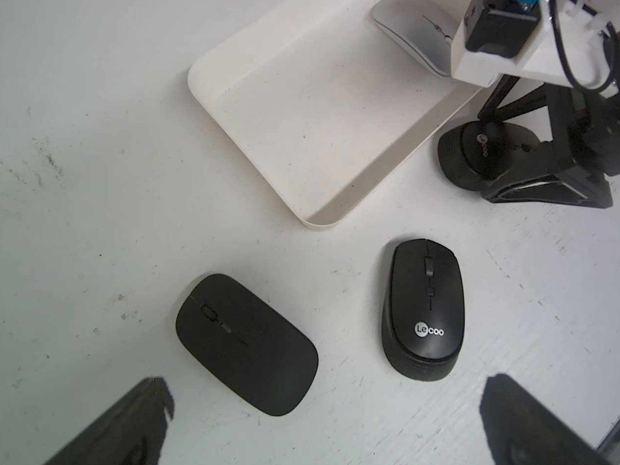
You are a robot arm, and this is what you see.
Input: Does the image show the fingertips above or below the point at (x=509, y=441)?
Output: In the image, the fingertips are above the point at (x=509, y=441).
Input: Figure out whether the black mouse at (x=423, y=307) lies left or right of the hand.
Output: Horizontally, the black mouse at (x=423, y=307) is offset from the gripper to the right.
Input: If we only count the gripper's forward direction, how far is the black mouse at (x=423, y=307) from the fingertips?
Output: The forward offset of the black mouse at (x=423, y=307) from the gripper's fingertips along the gripper's pointing direction is 12.2 cm.
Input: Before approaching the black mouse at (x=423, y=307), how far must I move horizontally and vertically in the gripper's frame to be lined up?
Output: To line the gripper up with the black mouse at (x=423, y=307) in its own frame, it should move 6.9 cm to the right and 8.5 cm down.
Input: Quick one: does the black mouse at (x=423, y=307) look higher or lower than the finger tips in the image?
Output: The black mouse at (x=423, y=307) is higher in the image.
